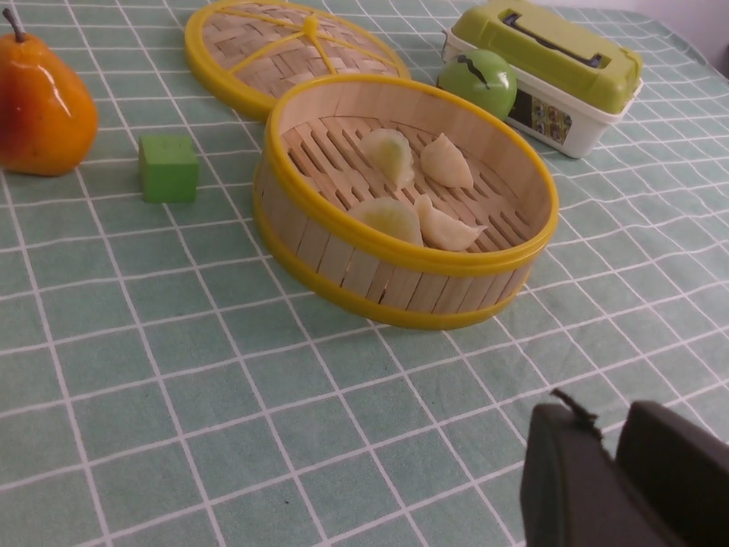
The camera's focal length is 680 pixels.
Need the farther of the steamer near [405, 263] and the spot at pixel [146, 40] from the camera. the spot at pixel [146, 40]
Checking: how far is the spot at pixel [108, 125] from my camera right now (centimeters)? The depth is 53.6 cm.
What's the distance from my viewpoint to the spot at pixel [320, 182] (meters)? Its depth is about 0.509 m.
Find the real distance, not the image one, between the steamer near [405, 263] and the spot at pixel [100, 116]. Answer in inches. It's about 11.4 in.
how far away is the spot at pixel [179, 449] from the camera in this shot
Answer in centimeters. Somewhere near 35.8 cm.
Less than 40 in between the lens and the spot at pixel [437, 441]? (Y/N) Y
